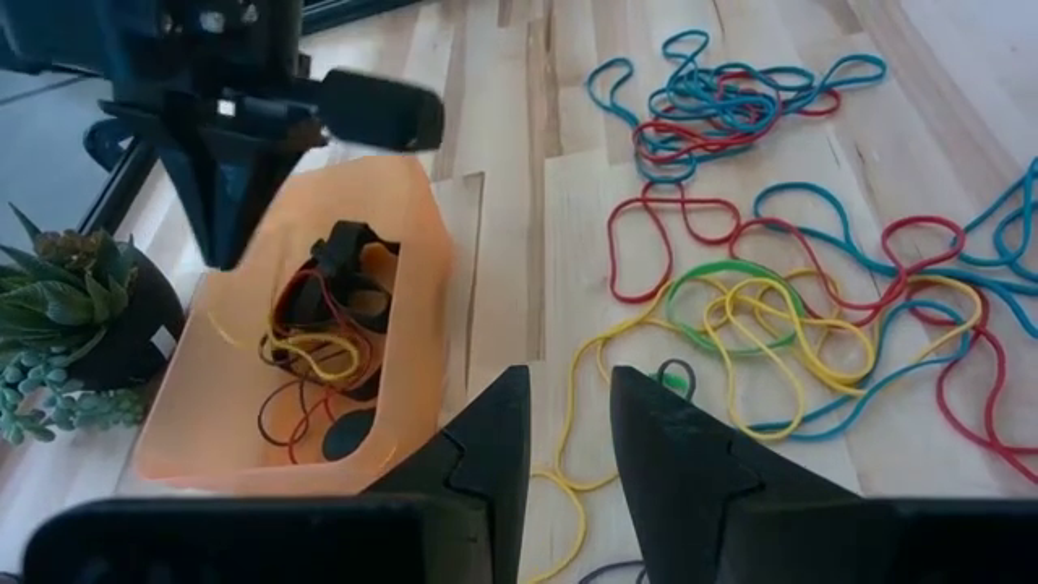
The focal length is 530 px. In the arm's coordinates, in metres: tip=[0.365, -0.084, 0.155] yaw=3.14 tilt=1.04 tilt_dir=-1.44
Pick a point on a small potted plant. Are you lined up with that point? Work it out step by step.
Small potted plant: pixel (91, 315)
Going straight down, the gripper lands at: (627, 552)
Offset right in the picture ≈ -0.281 m
Offset up in the picture ≈ 0.125 m
Picture right, in the arm's axes = (cos(yaw), sin(yaw)) = (cos(3.14), sin(3.14)) = (-1.000, 0.002)
Picture up, in the arm's axes = (-sin(yaw), cos(yaw)) = (-0.002, -1.000)
Move = offset right × picture right + offset up × picture up = -0.281 × (-1.000, 0.002) + 0.125 × (-0.002, -1.000) = (0.281, -0.126) m
Target = tip + move = (0.365, -0.084) + (0.281, -0.126) = (0.646, -0.210) m
Length of the move = √(0.281² + (-0.126)²) = 0.308 m
Lined up (within 0.02 m)? 0.308 ≥ 0.02, so no
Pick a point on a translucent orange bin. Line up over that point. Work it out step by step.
Translucent orange bin: pixel (203, 451)
Going straight down, the gripper lands at: (627, 552)
Offset right in the picture ≈ -0.207 m
Offset up in the picture ≈ 0.053 m
Picture right, in the arm's axes = (cos(yaw), sin(yaw)) = (cos(3.14), sin(3.14)) = (-1.000, 0.002)
Picture up, in the arm's axes = (-sin(yaw), cos(yaw)) = (-0.002, -1.000)
Move = offset right × picture right + offset up × picture up = -0.207 × (-1.000, 0.002) + 0.053 × (-0.002, -1.000) = (0.207, -0.053) m
Target = tip + move = (0.365, -0.084) + (0.207, -0.053) = (0.572, -0.137) m
Length of the move = √(0.207² + (-0.053)²) = 0.214 m
Lined up before the move (within 0.02 m)? 0.214 ≥ 0.02, so no
